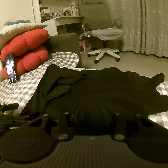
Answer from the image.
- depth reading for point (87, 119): 19 centimetres
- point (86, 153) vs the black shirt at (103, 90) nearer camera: point (86, 153)
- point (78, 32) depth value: 168 centimetres
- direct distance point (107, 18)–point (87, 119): 157 centimetres
